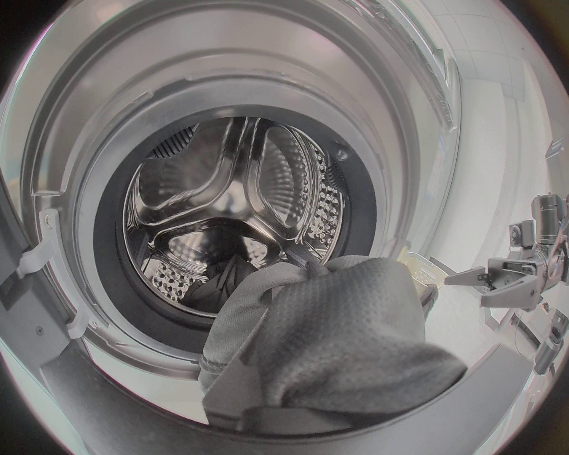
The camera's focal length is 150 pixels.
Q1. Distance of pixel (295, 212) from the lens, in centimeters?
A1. 48.9

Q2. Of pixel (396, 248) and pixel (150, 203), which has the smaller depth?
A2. pixel (396, 248)

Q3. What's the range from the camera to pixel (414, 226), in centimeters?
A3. 21.0

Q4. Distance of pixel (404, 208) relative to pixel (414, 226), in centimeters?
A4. 6.3

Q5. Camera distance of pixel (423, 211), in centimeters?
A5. 20.9

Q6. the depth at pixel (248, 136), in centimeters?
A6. 32.6

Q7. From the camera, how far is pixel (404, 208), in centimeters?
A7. 18.0

